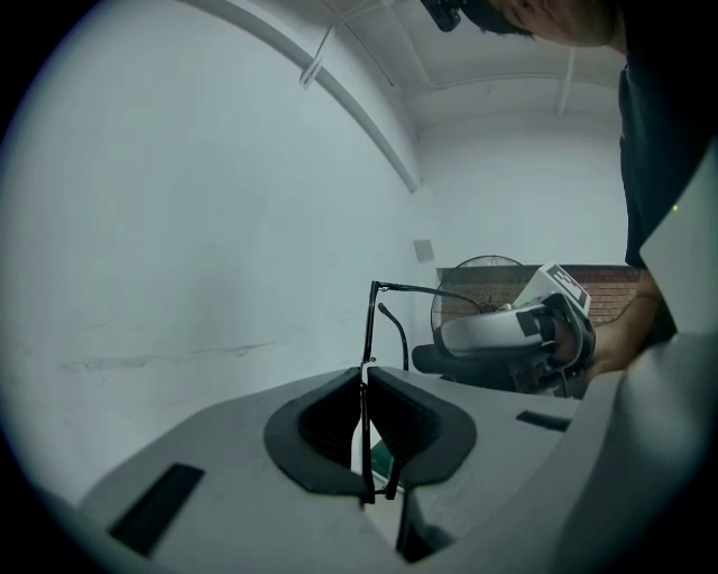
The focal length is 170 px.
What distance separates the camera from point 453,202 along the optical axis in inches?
53.96

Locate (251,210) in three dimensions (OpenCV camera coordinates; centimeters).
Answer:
(-26.5, -18.7, 35.5)

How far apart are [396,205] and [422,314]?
36.68 inches

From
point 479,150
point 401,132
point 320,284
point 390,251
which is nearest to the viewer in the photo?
point 320,284

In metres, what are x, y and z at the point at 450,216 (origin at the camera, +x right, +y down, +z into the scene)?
(0.831, -0.637, 1.382)

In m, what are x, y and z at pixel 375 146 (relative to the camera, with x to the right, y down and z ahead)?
(0.096, -0.870, 0.872)

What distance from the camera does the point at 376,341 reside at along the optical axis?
2.796 feet

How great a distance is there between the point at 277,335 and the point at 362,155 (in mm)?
924

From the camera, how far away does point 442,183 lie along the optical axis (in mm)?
1425

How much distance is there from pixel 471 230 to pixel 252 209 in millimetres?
1587

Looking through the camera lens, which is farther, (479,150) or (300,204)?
(479,150)

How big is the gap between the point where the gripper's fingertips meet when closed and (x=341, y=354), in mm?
573

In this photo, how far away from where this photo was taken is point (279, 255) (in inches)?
16.86

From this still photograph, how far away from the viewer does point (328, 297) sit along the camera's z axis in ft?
1.91

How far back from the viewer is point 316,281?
540mm

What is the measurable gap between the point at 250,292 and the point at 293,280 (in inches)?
5.02

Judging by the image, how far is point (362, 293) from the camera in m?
0.76

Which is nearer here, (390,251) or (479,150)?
(390,251)

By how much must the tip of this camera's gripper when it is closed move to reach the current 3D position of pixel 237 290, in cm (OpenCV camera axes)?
(-28.7, -4.3, 22.8)

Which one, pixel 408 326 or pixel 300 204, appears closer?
pixel 300 204

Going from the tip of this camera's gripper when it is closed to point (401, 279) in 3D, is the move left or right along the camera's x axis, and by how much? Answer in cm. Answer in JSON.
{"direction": "right", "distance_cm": 27.7}

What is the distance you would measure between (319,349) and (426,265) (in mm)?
1253

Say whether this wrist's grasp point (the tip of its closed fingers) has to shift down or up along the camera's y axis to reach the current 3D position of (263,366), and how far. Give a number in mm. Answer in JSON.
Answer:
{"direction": "down", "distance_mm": 154}

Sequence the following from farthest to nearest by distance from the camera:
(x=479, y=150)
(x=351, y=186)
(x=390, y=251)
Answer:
(x=479, y=150) → (x=390, y=251) → (x=351, y=186)

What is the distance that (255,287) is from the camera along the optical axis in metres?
0.37

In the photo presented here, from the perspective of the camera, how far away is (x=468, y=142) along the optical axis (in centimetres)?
128.7

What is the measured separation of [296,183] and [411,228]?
112.7cm
